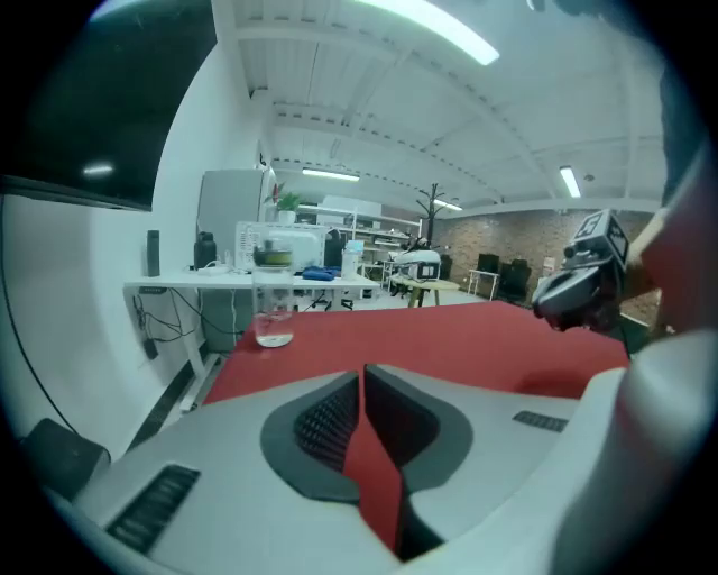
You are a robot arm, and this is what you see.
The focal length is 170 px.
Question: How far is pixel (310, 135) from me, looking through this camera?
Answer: ~2.28 m

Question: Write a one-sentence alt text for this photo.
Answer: A wide-angle view past a gripper's jaws shows a red tabletop with a clear container on it, in a white-ceilinged workspace.

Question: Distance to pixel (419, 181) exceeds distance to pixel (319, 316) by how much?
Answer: ~3.40 m

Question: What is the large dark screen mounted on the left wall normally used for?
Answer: It is normally used for displaying video, pictures or presentations.

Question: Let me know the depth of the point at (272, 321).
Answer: ~0.26 m

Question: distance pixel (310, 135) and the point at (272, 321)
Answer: ~3.45 m

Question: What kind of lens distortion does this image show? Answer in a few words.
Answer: Strong fisheye distortion

